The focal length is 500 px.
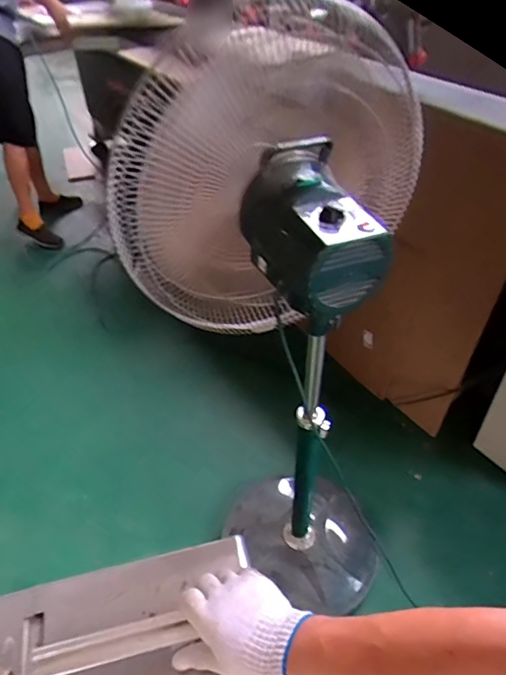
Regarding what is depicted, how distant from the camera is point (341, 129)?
0.880 meters

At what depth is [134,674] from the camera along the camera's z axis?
0.539 meters

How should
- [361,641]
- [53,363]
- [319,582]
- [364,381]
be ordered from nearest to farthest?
[361,641]
[319,582]
[53,363]
[364,381]

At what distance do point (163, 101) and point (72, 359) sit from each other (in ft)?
5.828

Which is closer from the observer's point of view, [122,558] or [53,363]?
[122,558]

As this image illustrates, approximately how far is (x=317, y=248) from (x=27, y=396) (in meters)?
1.840

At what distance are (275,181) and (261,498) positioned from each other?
1.142 meters

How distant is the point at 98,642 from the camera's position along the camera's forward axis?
538 mm

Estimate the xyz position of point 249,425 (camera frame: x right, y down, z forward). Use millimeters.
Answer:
(-14, 381, 2147)

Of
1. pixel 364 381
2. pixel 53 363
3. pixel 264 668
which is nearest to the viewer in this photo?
pixel 264 668

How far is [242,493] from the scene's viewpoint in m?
1.562

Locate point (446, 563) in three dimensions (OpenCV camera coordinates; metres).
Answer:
(0.595, 0.695, 1.510)

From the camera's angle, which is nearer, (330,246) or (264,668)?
(264,668)

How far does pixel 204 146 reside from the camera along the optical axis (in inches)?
26.23

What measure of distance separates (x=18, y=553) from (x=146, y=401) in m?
0.895

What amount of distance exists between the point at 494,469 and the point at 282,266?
1.483 meters

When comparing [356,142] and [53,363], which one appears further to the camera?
[53,363]

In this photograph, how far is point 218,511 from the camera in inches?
61.01

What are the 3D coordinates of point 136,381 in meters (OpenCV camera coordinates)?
(-0.526, 0.201, 2.250)

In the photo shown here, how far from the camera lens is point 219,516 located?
154.2 centimetres

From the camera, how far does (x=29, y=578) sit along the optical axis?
4.692ft

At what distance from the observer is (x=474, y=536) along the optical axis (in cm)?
147.4

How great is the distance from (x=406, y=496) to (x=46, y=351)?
1590 mm
